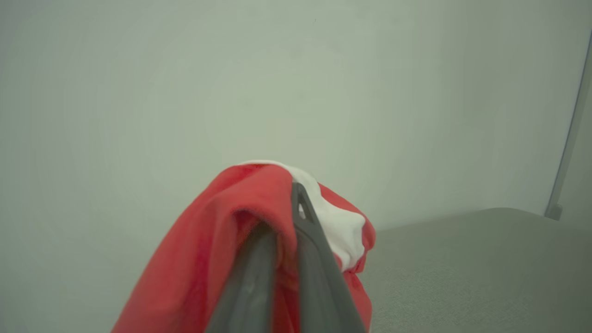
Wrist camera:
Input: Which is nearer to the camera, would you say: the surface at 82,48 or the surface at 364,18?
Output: the surface at 82,48
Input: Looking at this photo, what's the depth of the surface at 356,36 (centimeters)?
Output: 52.2 cm
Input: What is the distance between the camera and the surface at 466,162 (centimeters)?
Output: 76.1 cm
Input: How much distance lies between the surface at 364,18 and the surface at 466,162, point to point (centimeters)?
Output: 59.2 cm
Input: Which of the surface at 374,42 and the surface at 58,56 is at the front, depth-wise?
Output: the surface at 58,56
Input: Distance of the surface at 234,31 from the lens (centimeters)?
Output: 44.8 cm
